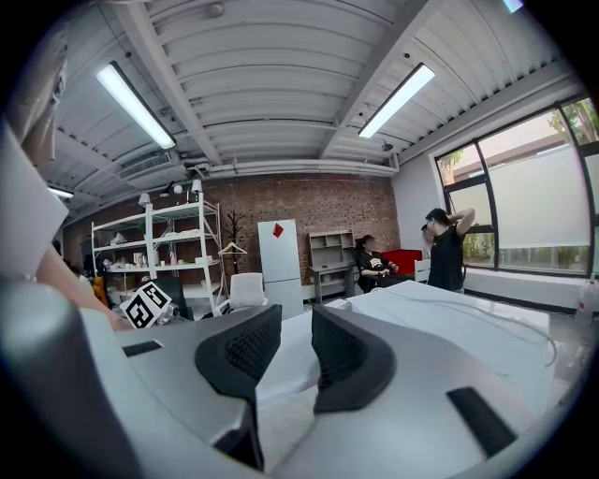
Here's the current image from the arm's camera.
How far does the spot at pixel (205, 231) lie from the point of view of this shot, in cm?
Approx. 227.3 cm
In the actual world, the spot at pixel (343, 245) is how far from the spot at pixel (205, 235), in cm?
Approx. 243.4 cm
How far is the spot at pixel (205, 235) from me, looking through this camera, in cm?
Approx. 192.7 cm
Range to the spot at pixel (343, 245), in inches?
Approx. 106.0 in
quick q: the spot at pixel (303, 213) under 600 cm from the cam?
Yes
